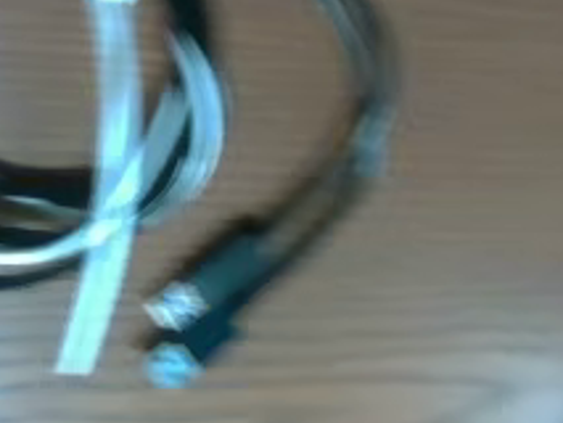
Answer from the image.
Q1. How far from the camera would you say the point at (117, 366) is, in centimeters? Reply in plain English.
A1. In camera coordinates, the point at (117, 366) has a depth of 27 cm.

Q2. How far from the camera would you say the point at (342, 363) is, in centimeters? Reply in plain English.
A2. In camera coordinates, the point at (342, 363) has a depth of 32 cm.

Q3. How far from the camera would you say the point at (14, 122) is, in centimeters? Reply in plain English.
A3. In camera coordinates, the point at (14, 122) has a depth of 23 cm.

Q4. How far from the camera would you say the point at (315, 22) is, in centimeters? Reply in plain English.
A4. In camera coordinates, the point at (315, 22) has a depth of 27 cm.

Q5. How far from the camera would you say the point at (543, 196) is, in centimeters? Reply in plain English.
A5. In camera coordinates, the point at (543, 196) has a depth of 36 cm.

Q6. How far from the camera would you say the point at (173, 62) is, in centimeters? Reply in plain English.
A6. In camera coordinates, the point at (173, 62) has a depth of 25 cm.

